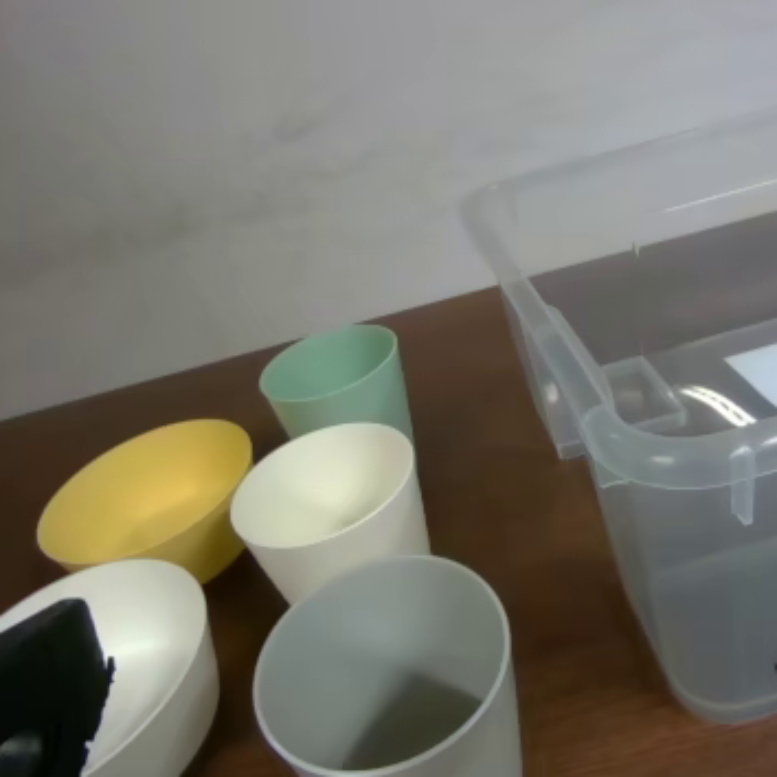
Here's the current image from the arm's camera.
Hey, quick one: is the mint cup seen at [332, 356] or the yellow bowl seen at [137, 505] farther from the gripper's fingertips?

the yellow bowl

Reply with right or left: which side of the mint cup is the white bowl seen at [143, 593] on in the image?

left

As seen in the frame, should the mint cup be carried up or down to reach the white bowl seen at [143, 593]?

down

